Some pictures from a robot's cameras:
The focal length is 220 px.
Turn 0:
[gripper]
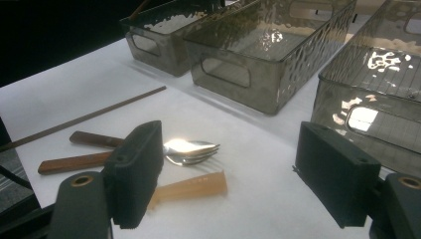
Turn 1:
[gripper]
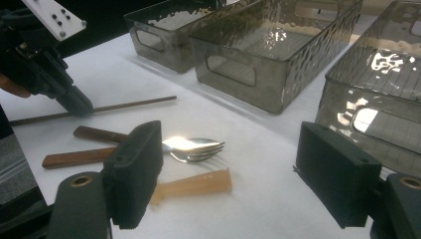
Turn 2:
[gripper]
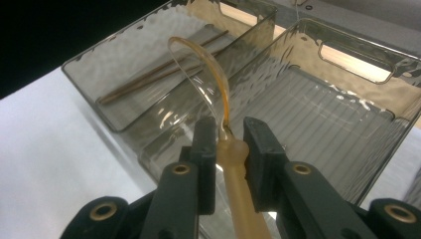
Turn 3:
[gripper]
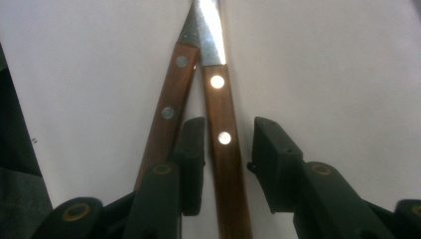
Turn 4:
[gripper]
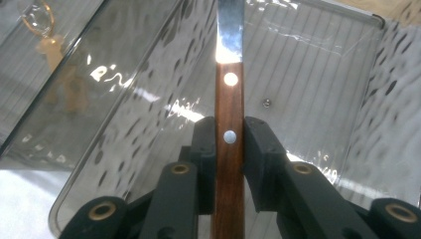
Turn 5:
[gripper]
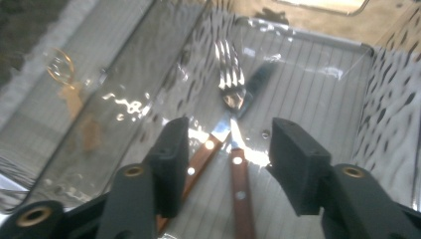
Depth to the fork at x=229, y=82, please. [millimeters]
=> 222
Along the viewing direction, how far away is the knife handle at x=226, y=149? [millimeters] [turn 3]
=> 107
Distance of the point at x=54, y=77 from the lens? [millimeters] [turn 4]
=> 121
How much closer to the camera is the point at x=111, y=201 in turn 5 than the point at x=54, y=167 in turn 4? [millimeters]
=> 124
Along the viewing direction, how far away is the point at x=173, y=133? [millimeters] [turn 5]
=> 90
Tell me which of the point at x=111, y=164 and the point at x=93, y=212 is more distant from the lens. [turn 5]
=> point at x=111, y=164
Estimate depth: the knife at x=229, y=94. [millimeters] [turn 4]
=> 88
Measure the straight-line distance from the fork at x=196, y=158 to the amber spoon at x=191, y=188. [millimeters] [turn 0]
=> 42
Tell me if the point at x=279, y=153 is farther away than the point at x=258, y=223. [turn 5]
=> no
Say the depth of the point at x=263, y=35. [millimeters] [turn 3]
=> 119
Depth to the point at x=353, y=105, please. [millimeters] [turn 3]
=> 115
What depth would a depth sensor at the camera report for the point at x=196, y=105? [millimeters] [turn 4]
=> 191
